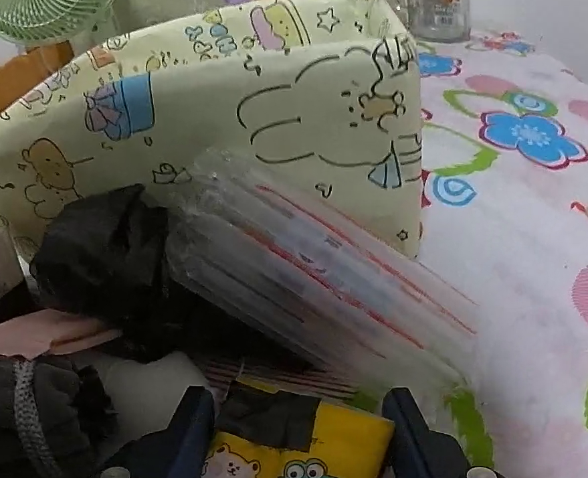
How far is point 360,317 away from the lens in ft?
0.38

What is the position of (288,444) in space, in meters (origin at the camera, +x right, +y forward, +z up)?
(-0.001, 0.097, -0.053)

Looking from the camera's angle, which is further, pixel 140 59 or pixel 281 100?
pixel 140 59

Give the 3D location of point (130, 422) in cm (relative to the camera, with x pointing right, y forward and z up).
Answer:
(-5.3, 11.6, -5.8)

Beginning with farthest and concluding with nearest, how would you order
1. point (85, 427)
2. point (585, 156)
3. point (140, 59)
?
point (140, 59) → point (585, 156) → point (85, 427)

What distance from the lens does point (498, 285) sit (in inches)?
6.19

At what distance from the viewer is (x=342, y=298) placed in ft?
0.38

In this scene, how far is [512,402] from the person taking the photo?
118mm

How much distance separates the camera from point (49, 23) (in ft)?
1.26

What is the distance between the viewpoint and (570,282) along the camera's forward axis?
151 mm

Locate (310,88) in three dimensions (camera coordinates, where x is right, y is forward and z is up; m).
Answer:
(0.005, 0.117, 0.045)

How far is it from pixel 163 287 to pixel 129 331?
0.02 metres

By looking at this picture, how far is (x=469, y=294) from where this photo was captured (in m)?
0.16

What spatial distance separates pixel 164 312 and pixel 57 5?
0.45 meters

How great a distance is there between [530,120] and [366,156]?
214 mm

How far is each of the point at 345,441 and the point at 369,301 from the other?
0.04 m

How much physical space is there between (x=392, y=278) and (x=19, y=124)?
14.6 centimetres

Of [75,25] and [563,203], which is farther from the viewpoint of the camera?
[75,25]

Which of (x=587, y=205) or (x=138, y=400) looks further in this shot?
(x=587, y=205)

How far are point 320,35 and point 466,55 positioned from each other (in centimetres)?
24.6

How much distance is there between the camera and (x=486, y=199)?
20.1 centimetres

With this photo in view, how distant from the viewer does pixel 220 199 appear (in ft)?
0.40

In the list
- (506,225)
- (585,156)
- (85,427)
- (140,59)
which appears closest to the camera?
(85,427)
